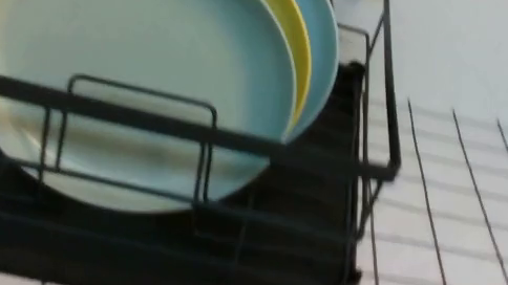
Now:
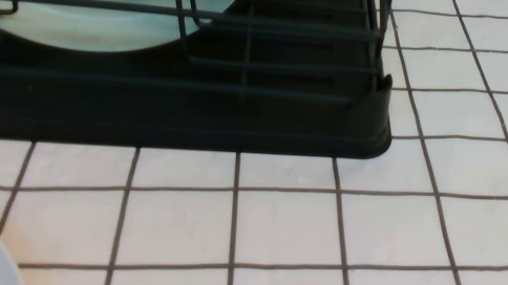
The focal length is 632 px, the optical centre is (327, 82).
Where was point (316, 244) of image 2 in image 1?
out of view
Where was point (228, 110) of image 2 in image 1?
[216, 277]
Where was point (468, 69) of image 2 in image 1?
[430, 265]
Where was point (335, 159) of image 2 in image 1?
out of view
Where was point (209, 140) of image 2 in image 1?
out of view
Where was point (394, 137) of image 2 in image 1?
out of view
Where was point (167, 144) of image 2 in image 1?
out of view
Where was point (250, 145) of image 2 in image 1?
out of view
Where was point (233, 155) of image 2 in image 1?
out of view
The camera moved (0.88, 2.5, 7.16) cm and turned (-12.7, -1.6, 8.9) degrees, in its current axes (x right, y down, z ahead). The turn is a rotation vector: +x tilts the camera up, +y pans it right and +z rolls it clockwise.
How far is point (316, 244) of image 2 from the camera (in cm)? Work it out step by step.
Same point in image 1: out of view, so can't triangulate
Depth ≈ 30.5 cm
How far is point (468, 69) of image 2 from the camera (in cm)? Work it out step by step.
Same point in image 1: (430, 265)
Lens distortion: small
With the camera's turn undone = (430, 265) rotated by (12.7, 1.6, -8.9) degrees = (460, 102)
Parallax in y = 102 - 69 = 33 px
Pixels from centre = 102 - 82 = 20 px
Depth = (focal length * move down - pixels from centre * move ahead) / parallax = (632 * 2.5 - 20 * 7.16) / 33 = (1580 - 143.2) / 33 = 1436.8 / 33 = 43.5 cm
